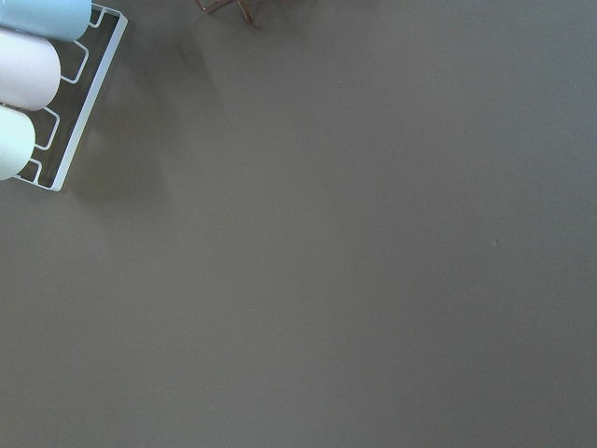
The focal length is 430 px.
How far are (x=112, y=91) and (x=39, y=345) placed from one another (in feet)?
1.02

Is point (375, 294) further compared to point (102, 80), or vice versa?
point (102, 80)

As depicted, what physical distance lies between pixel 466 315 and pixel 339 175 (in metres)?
0.20

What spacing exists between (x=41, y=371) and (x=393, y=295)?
40.6 centimetres

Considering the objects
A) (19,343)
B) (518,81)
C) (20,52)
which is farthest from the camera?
(19,343)

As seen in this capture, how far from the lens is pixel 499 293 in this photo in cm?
43.6

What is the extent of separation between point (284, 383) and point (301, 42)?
37.7 cm

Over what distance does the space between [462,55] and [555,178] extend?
0.532 ft

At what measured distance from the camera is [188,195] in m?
0.49

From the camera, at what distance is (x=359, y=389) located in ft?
1.46

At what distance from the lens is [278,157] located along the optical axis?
0.48 meters

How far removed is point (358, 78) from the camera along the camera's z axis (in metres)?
0.48

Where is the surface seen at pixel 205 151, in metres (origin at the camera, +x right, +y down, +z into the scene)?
(-0.107, -0.086, 0.497)

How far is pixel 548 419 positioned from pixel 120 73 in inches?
23.52

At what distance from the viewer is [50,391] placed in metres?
0.49

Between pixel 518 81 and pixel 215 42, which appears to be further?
pixel 215 42

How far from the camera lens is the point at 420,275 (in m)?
0.45

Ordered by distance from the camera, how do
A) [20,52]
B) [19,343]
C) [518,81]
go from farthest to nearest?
[19,343], [518,81], [20,52]

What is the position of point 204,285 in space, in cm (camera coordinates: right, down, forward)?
(-10.4, 6.5, 48.0)

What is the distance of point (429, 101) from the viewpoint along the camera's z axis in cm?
46.7

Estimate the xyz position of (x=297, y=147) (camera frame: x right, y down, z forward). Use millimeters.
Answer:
(-2, -88, 482)

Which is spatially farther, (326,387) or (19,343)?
(19,343)

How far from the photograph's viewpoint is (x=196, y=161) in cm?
49.7
